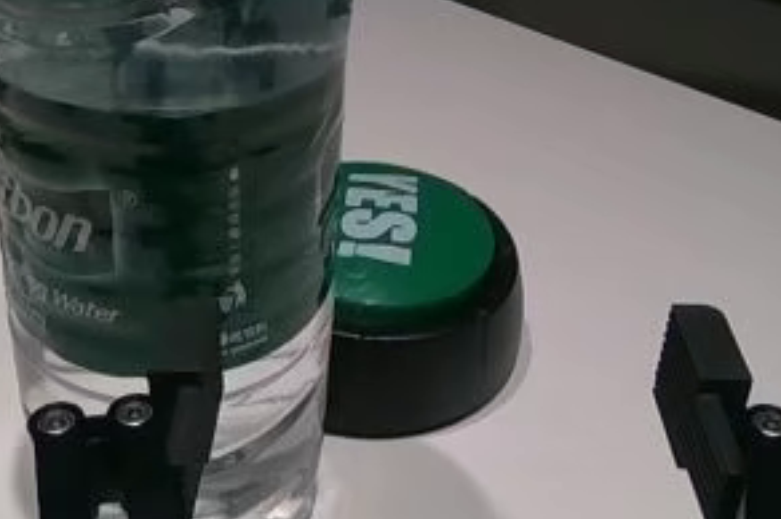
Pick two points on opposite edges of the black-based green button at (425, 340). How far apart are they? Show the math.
Physical span ~ 7.6 cm
Edge pixels: (421, 435), (432, 175)
Span in pixels = sqrt((432 - 421)**2 + (435 - 175)**2) = 260 px
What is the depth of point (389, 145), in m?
0.395
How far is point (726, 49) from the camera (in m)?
0.840
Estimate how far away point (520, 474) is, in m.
0.270
